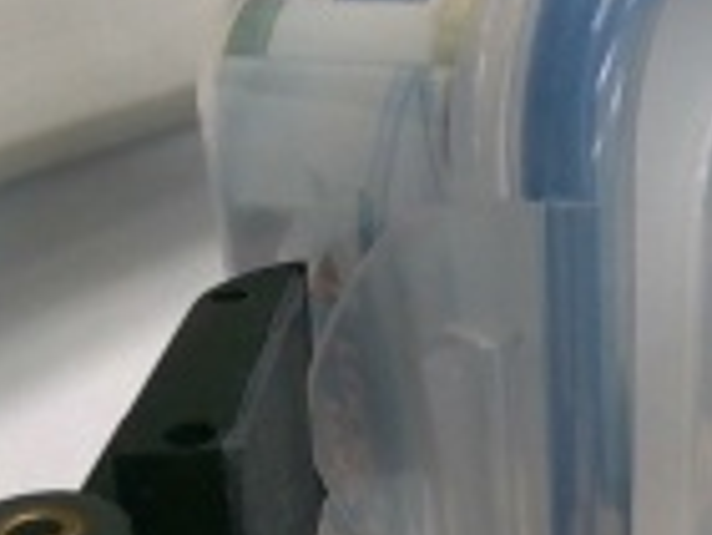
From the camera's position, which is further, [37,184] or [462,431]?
[37,184]

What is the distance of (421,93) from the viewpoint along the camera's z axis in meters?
0.105

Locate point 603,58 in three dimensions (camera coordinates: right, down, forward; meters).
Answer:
(0.021, -0.018, 0.093)

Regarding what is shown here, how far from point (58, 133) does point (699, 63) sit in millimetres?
222

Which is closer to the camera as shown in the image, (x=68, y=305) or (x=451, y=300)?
(x=451, y=300)

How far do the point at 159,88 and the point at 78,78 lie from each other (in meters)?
0.022

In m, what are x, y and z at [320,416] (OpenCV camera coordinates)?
(-0.004, 0.018, 0.135)

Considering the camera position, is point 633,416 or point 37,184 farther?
point 37,184

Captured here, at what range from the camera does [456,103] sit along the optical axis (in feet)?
0.330

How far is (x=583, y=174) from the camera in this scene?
0.095 metres

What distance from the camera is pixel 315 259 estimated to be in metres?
0.125

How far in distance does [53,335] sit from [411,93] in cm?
18.4

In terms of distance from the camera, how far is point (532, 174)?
96mm

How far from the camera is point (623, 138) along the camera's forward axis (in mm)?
96

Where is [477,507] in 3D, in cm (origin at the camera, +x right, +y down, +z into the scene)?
(1.3, 2.5, 11.2)

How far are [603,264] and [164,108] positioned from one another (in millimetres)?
242

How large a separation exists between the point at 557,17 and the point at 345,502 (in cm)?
6.6

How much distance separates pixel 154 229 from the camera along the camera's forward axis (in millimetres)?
304

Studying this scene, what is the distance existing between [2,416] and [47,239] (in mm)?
55

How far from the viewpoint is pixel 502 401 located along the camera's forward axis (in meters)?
0.103

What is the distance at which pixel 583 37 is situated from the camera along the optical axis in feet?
0.306
